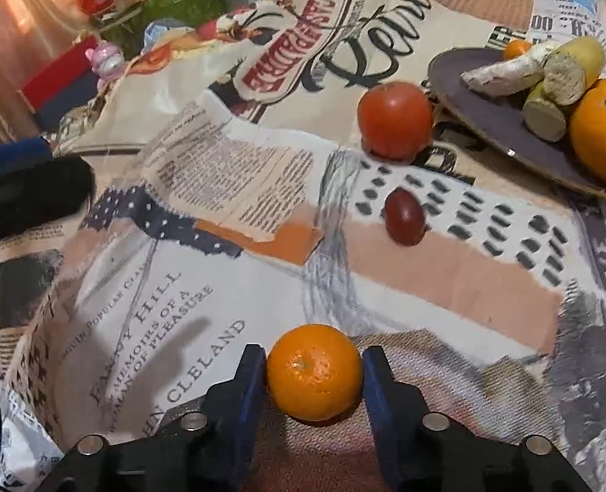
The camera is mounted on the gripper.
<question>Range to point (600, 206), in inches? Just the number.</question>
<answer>6.1</answer>
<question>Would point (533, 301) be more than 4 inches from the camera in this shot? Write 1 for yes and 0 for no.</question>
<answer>1</answer>
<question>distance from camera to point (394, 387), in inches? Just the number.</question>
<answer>3.6</answer>
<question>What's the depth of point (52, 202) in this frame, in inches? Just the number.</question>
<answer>2.9</answer>
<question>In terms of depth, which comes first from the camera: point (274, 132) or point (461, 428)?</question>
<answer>point (461, 428)</answer>
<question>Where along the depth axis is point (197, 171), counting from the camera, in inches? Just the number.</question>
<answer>9.1</answer>
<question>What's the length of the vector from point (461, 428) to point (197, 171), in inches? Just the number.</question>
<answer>8.6</answer>
